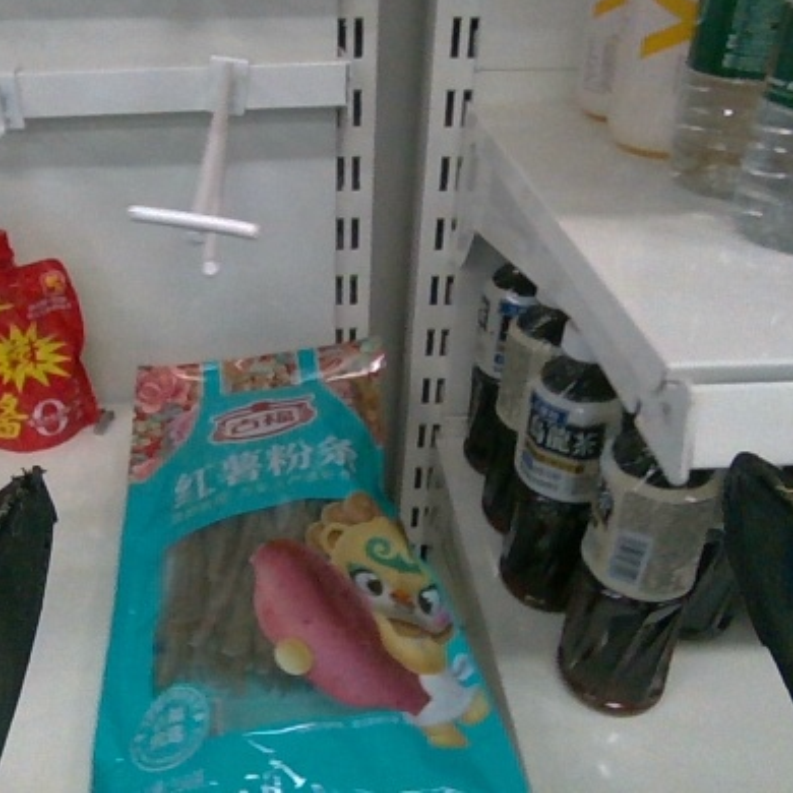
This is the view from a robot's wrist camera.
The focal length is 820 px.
[request] Find the left/right offset of the teal sweet-potato noodle bag located at column 291, row 613 relative to the tips of the gripper.
[reply] left: 0.017 m
[request] Is the teal sweet-potato noodle bag located at column 291, row 613 still farther away than 0.5 m along the line the tool tip is pointing? Answer yes or no.
[reply] no
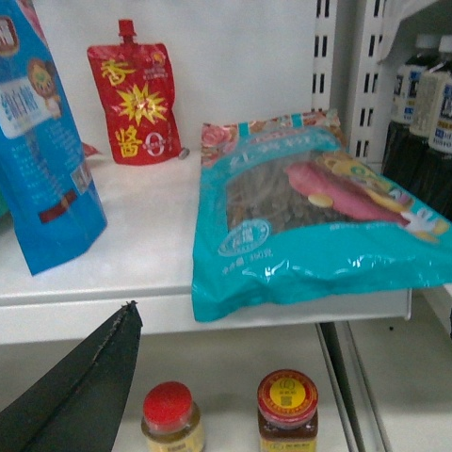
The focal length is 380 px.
[request] Find the left/right offset of the blue bag located at column 30, row 131 relative to the tips of the gripper.
[reply] left: 0.176 m
[request] Is the teal snack bag located at column 326, row 217 still farther away than 0.3 m along the line the tool tip is pointing? Answer yes or no.
[reply] no
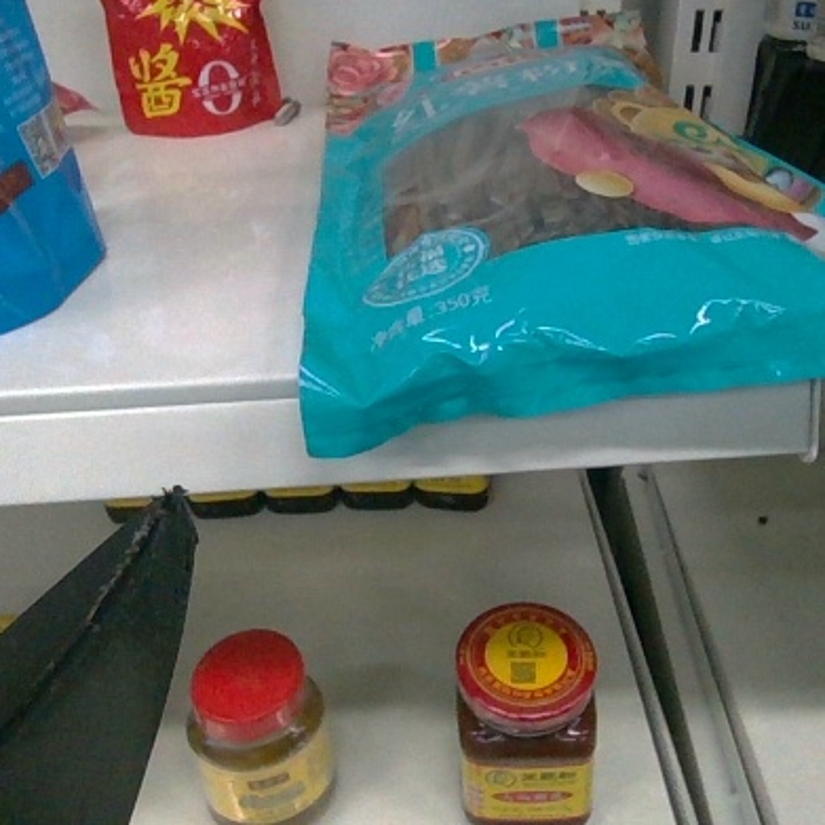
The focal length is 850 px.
[request] Find the left/right offset of the teal snack bag located at column 612, row 237 relative to the tips of the gripper.
[reply] right: 0.039 m
[request] Is the teal snack bag located at column 612, row 237 still farther away than 0.1 m along the line the tool tip is pointing? Answer yes or no.
[reply] yes
